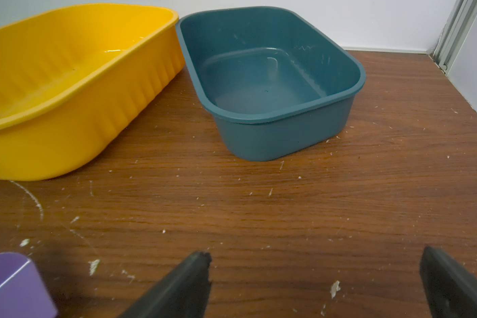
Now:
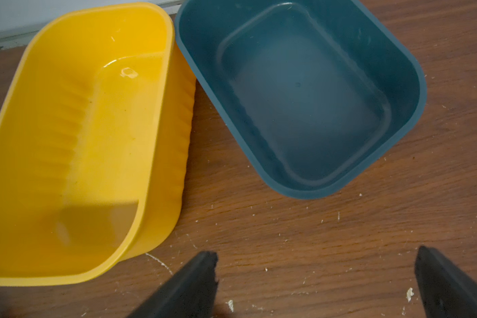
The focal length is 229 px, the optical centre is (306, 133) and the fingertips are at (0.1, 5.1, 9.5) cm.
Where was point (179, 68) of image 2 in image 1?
[168, 47]
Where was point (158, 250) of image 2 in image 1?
[44, 190]
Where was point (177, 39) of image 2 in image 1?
[176, 25]
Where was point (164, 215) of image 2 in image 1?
[74, 138]
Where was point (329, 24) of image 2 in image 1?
[303, 62]
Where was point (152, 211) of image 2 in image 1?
[59, 113]
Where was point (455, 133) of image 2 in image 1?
[399, 146]
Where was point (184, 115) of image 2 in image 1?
[154, 81]
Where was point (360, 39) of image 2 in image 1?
[323, 62]
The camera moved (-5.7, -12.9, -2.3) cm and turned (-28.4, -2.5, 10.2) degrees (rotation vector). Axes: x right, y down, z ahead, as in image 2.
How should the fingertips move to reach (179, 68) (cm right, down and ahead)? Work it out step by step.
In image 1: (168, 47)
Lens distortion: small
Without the rotation = (168, 47) rotated by (28.4, 2.5, -10.2) degrees = (105, -81)
Disparity in y = -81 - 68 = -149 px
Pixels from centre = -81 - 133 = -214 px
Depth = (focal length * move down - pixels from centre * move ahead) / disparity = (229 * (-12.9) - (-214) * (-2.3)) / (-149) = (-2954.1 - 492.2) / (-149) = -3446.3 / (-149) = 23.1 cm
Right of the camera ~ -12.9 cm
Down from the camera ~ -6.2 cm
Offset = (right, down, depth) - fingertips = (-12.9, -6.2, 23.1) - (0.1, 5.1, 9.5) = (-13.0, -11.3, 13.6) cm
Between the fingers? no
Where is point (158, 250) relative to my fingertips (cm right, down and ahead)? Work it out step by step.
In image 1: (44, 190)
Lens distortion: small
Without the rotation = (44, 190) rotated by (28.4, 2.5, -10.2) degrees = (79, 116)
Disparity in y = 116 - 250 = -134 px
Pixels from centre = 116 - 133 = -17 px
Depth = (focal length * move down - pixels from centre * move ahead) / disparity = (229 * (-12.9) - (-17) * (-2.3)) / (-134) = (-2954.1 - 39.1) / (-134) = -2993.2 / (-134) = 22.3 cm
Right of the camera ~ -14.6 cm
Down from the camera ~ 10.6 cm
Offset = (right, down, depth) - fingertips = (-14.6, 10.6, 22.3) - (0.1, 5.1, 9.5) = (-14.7, 5.5, 12.8) cm
Between the fingers? no
